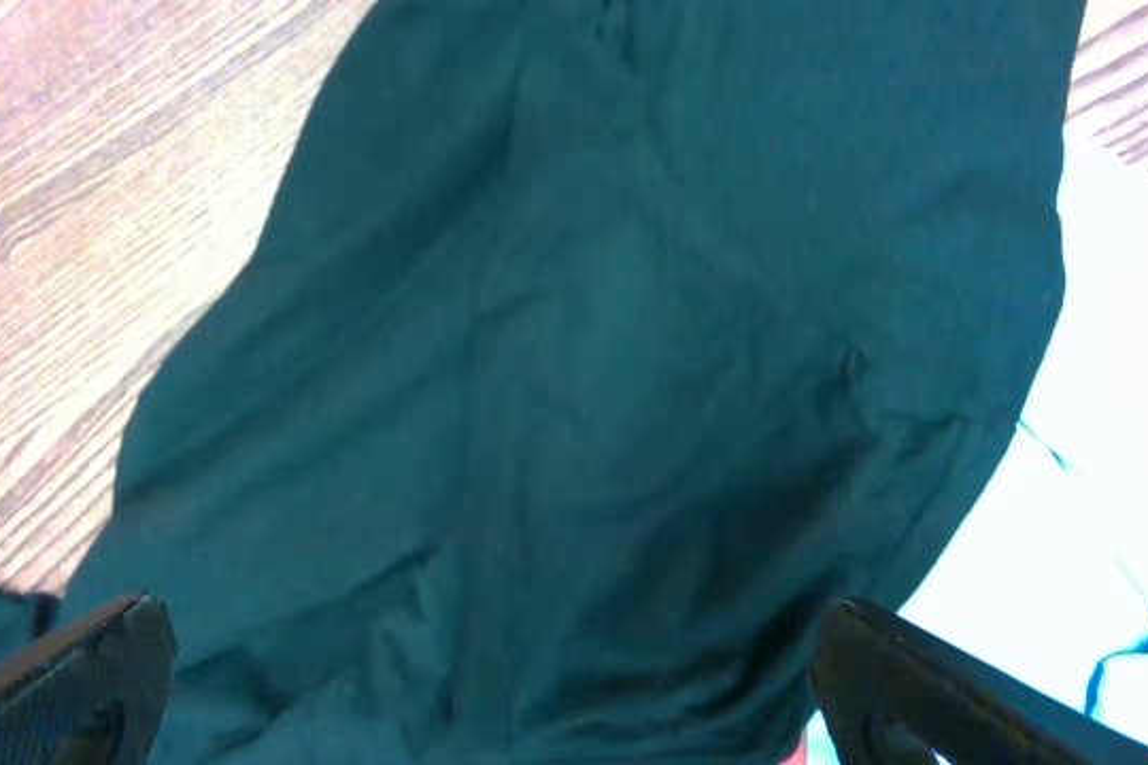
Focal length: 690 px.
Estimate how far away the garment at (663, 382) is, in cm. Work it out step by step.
Physical span: about 35.5 cm
Edge pixels: (152, 382), (1030, 382)
Span in pixels = 1030 - 152 = 878 px
Distance = focal length * physical span / span in pixels = 690 * 35.5 / 878 = 27.9 cm
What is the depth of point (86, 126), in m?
0.33
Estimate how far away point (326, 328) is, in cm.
30.1
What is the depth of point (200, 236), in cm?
31.9
